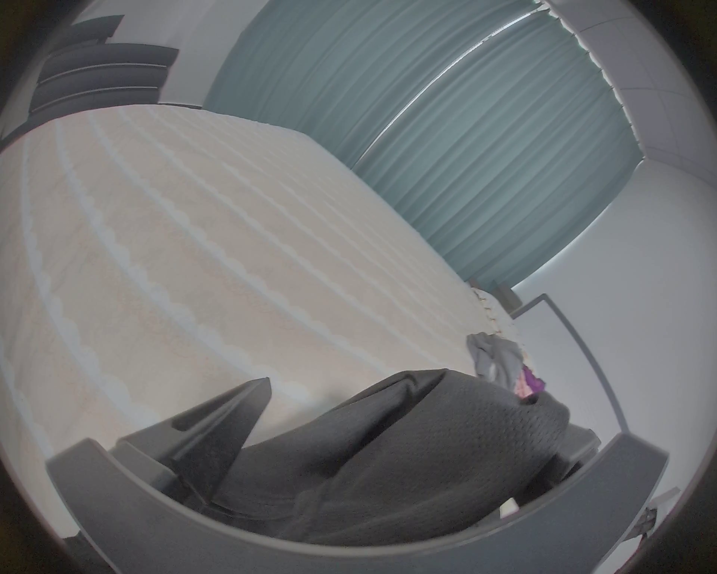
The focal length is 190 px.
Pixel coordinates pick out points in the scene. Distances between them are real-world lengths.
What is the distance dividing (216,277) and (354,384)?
0.573 ft

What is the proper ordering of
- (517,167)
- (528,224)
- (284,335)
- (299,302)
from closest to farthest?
(284,335) → (299,302) → (517,167) → (528,224)

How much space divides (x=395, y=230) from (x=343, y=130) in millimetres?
1013

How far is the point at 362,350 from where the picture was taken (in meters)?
0.23

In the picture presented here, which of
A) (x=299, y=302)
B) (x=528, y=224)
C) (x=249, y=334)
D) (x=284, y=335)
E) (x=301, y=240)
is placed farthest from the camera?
(x=528, y=224)

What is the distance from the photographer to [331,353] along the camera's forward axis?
19.7 centimetres

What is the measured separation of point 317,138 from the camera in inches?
47.19

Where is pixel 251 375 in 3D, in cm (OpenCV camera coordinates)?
(-8.4, 6.9, 13.2)

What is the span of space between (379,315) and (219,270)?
0.737 feet

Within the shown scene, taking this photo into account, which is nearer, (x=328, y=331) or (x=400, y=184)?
(x=328, y=331)

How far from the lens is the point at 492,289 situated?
1.58 metres

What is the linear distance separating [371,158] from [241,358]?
1475mm

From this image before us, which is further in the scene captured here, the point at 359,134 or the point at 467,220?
the point at 467,220

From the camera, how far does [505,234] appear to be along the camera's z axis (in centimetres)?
129.5

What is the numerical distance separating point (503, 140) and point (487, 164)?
22.8cm

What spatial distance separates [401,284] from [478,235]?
1.32 m

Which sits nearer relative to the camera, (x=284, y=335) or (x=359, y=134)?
(x=284, y=335)

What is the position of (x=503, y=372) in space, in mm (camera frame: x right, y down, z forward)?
(377, 220, 405)

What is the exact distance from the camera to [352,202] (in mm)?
591

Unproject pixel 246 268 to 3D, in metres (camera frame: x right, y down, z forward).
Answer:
(-0.118, -0.019, 0.188)

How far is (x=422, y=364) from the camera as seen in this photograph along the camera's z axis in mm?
296

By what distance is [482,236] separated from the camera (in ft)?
4.44

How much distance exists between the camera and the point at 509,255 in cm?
137.9
